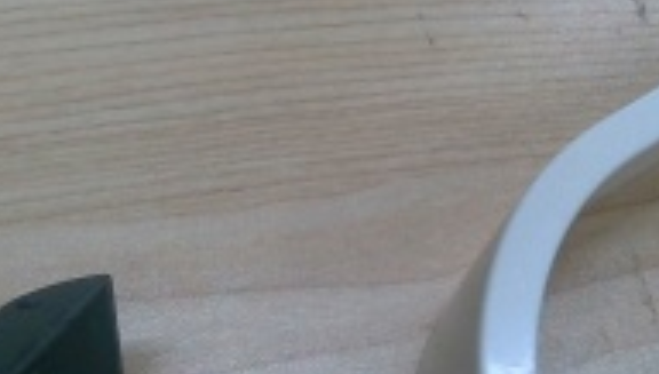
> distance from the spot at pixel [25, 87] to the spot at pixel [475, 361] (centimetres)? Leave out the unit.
9.0
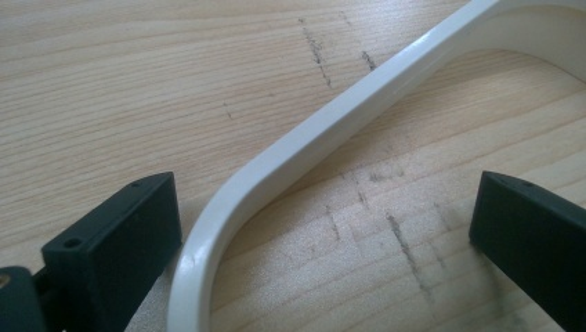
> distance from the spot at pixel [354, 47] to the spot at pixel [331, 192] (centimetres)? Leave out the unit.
7.1
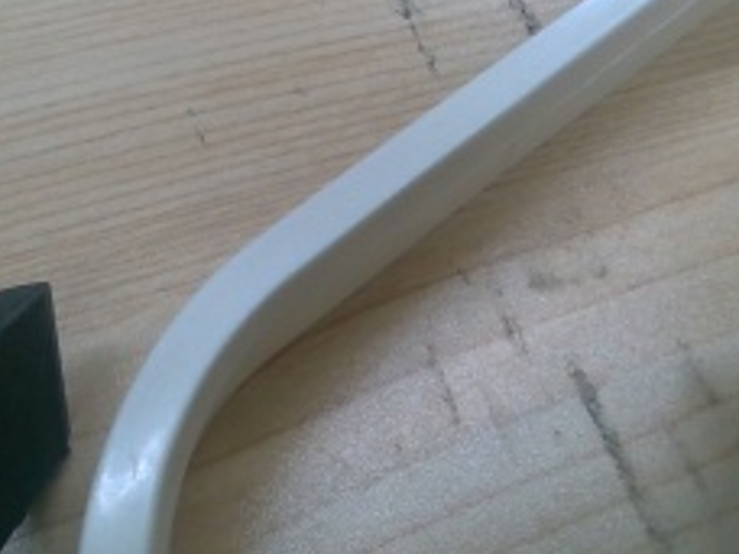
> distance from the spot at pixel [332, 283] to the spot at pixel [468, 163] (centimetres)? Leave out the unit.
2.7
